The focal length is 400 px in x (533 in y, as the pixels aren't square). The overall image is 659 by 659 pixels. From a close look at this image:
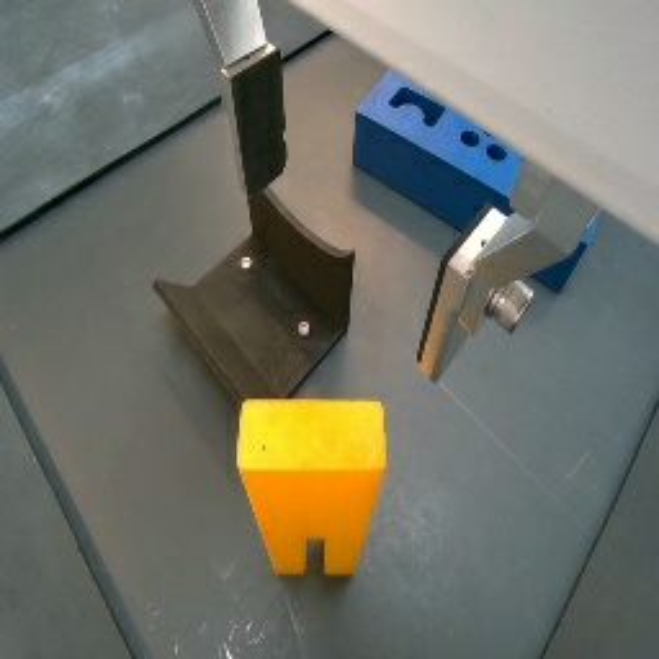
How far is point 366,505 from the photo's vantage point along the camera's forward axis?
16.5 centimetres

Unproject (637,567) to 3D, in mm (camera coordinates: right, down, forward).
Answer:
(189, 107, 239)

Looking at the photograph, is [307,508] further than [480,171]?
No

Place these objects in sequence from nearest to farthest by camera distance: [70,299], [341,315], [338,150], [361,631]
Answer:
[361,631] < [341,315] < [70,299] < [338,150]

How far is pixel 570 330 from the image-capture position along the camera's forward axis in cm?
34.6

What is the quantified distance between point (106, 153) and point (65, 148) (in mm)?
37

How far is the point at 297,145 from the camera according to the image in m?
0.452

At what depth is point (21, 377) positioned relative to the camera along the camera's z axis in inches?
12.71

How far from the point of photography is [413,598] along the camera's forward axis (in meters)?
0.256

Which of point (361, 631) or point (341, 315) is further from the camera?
point (341, 315)

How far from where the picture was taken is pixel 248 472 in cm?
14.0

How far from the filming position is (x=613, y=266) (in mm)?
377

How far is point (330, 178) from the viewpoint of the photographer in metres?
0.429

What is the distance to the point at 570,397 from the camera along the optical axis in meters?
0.318

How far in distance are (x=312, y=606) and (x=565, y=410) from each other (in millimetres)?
222

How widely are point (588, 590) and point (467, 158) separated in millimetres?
270

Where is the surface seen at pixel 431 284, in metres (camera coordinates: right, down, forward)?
(0.100, -0.031, 0.367)

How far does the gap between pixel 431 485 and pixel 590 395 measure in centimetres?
14.7

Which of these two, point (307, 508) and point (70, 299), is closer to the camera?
point (307, 508)

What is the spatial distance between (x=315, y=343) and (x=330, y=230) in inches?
4.16

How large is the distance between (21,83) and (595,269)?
1.859 ft

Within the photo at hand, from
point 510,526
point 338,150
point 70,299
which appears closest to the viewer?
point 510,526

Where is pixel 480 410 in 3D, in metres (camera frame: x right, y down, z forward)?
(0.124, 0.048, 0.313)
